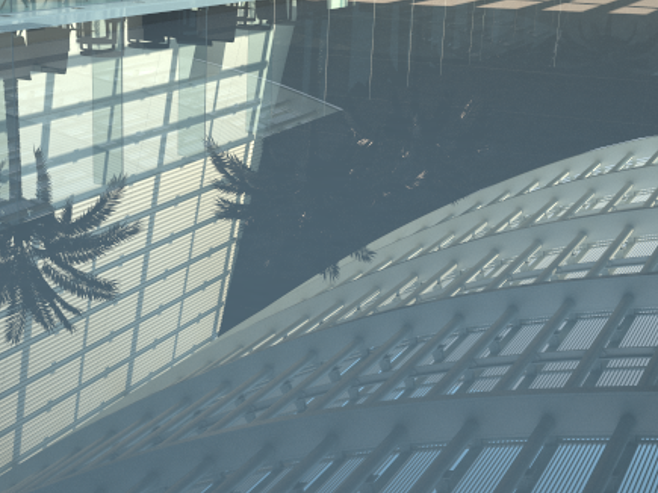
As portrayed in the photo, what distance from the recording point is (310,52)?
47.6 feet

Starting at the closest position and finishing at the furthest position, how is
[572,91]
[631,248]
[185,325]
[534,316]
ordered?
1. [185,325]
2. [534,316]
3. [631,248]
4. [572,91]

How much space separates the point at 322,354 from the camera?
15.6ft

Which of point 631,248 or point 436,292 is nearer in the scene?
point 436,292

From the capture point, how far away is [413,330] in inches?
200

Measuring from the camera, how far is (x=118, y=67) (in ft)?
41.2

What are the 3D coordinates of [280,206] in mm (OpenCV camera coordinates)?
(-261, -207, 7097)

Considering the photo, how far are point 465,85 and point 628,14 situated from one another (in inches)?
411

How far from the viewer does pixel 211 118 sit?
9.86 m

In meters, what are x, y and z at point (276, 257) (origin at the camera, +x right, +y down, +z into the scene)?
(-0.24, 0.06, 6.05)

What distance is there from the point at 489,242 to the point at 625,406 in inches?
86.9

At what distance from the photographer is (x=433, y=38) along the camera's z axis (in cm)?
1657

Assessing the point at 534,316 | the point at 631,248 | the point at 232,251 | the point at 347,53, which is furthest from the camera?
the point at 347,53

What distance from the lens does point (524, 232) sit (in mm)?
6772

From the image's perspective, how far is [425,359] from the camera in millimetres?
4763

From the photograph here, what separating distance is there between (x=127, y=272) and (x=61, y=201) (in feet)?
4.69

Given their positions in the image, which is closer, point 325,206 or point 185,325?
point 185,325

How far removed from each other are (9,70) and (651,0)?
16.4 meters

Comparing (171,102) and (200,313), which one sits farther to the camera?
(171,102)

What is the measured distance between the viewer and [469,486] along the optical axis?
370cm

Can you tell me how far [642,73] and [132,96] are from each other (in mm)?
5706

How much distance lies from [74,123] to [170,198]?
2.51m

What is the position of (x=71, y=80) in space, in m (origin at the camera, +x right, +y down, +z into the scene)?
(-2.22, -1.41, 11.52)
